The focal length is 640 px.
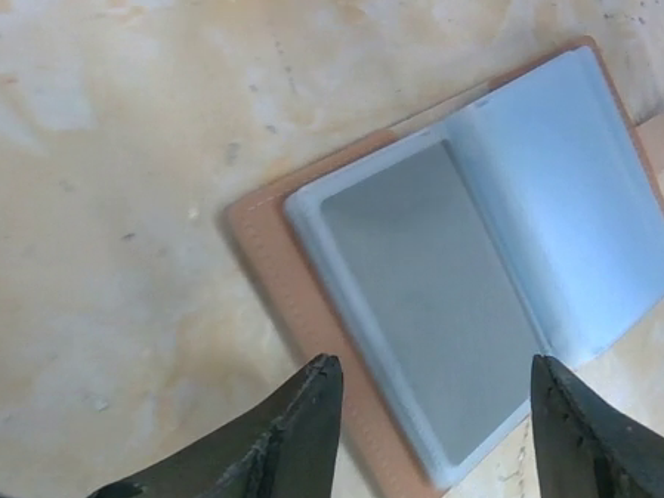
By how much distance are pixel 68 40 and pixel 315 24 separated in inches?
2.58

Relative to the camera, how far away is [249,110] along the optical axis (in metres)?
0.182

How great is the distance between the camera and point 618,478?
0.240ft

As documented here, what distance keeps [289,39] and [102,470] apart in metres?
0.124

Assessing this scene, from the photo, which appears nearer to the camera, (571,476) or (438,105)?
(571,476)

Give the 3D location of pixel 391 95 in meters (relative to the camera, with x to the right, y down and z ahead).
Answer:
(0.019, -0.047, 0.201)

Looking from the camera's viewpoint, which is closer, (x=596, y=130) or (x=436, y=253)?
(x=436, y=253)

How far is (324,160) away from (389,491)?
0.317ft

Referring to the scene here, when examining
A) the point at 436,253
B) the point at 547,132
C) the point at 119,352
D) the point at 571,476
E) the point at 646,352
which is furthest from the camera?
the point at 646,352

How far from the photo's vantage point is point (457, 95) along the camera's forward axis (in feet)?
0.690

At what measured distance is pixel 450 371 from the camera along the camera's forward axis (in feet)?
0.601

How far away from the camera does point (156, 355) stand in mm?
164

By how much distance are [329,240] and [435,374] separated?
0.050 metres

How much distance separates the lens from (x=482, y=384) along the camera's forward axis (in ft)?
0.616

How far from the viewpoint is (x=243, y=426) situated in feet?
0.334

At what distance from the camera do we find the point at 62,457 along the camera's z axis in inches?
6.04

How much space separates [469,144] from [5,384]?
0.139m

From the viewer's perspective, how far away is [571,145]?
0.701ft

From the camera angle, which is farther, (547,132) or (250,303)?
(547,132)

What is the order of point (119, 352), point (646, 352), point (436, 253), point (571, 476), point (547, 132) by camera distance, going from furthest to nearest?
point (646, 352), point (547, 132), point (436, 253), point (119, 352), point (571, 476)

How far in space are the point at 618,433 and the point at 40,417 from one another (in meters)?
0.126

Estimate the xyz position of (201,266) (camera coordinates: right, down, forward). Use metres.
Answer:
(-0.033, 0.005, 0.171)

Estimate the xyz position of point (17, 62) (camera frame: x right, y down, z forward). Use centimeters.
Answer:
(-7.1, -4.2, 16.1)
